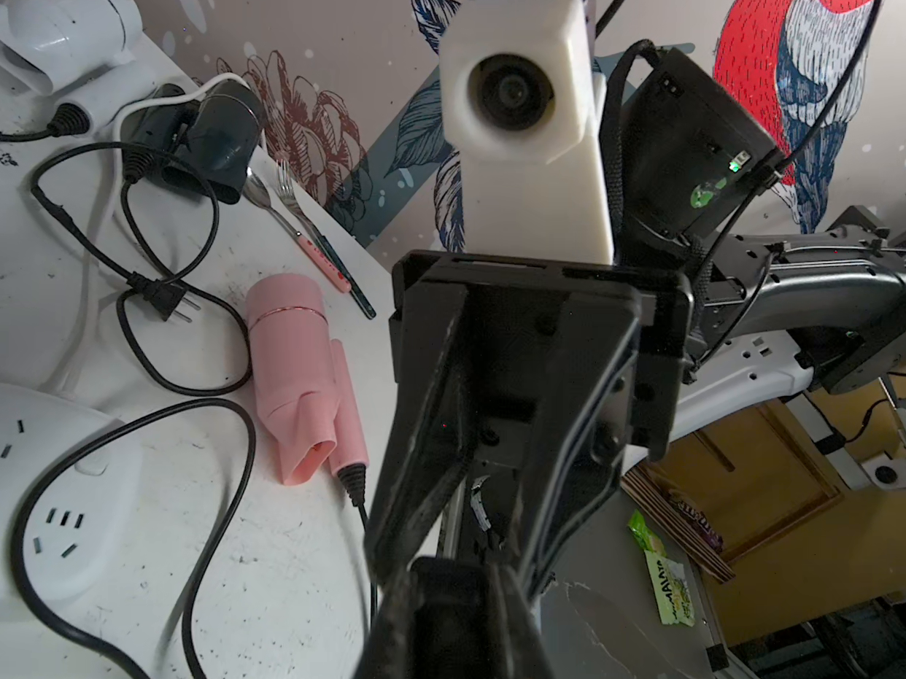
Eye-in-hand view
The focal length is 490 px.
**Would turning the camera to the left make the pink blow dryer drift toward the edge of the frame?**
no

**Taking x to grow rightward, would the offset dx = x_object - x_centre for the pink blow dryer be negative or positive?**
negative

